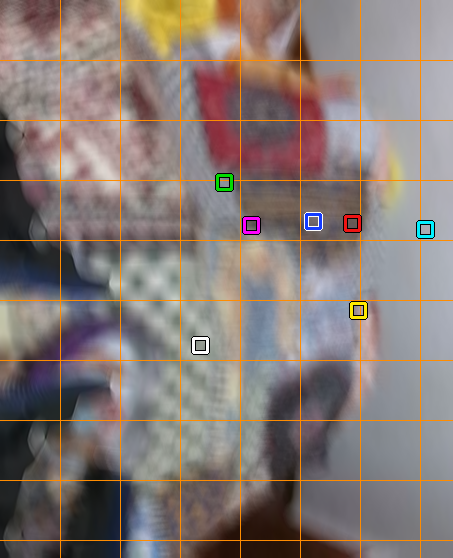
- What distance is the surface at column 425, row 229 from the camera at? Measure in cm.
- around 110.8 cm
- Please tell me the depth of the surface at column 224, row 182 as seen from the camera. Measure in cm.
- around 41.4 cm
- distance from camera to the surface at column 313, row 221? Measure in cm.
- around 50.3 cm
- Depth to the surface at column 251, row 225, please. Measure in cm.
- around 43.7 cm
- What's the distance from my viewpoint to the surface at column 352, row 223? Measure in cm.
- around 55.0 cm
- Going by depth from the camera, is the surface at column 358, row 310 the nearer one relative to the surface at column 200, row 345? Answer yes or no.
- no
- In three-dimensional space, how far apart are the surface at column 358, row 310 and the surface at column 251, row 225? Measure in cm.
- around 37.9 cm
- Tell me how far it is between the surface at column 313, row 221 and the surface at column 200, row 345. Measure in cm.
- around 33.3 cm
